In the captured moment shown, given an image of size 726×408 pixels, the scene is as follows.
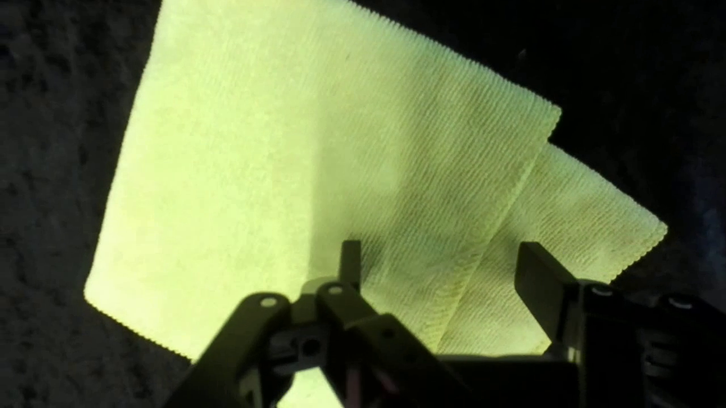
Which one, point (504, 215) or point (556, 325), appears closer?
point (556, 325)

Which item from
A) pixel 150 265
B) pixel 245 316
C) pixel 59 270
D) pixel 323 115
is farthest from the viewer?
pixel 59 270

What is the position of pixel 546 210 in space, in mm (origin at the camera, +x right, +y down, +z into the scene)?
(74, 2, 170)

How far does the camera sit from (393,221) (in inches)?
6.65

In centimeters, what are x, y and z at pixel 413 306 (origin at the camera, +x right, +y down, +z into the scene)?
(2.0, 4.2, 17.2)

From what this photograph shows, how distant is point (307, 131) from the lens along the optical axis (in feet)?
0.540

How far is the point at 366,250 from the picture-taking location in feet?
0.563

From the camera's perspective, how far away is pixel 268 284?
18.0 centimetres

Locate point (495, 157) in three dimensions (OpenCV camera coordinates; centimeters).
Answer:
(4.9, -1.9, 15.7)

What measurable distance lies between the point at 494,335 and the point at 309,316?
0.104m

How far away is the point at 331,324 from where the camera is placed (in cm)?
11.2

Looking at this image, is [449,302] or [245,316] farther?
[449,302]

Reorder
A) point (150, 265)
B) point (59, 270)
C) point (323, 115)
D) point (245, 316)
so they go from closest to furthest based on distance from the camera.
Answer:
point (245, 316) → point (323, 115) → point (150, 265) → point (59, 270)

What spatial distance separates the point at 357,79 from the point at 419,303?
0.093 meters

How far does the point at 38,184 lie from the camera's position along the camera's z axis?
20.2 cm

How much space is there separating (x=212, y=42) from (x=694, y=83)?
0.184 m

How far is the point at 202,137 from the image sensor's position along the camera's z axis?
0.553 ft

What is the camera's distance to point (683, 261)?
0.178 metres

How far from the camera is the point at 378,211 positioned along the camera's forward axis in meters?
0.169

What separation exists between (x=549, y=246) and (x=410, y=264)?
0.194ft

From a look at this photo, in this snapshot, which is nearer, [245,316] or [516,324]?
[245,316]

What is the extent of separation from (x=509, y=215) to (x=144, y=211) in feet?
0.507

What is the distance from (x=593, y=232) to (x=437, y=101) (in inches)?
3.32
